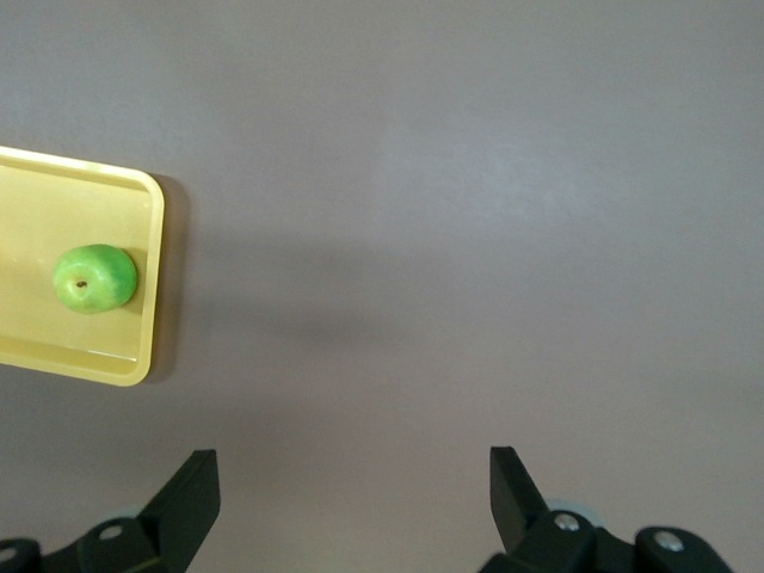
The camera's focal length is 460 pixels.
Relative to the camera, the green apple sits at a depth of 49.9 cm.
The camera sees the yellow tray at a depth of 56.0 cm.
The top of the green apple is 7.4 cm above the table.
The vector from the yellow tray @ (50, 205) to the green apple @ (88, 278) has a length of 13.9 cm.
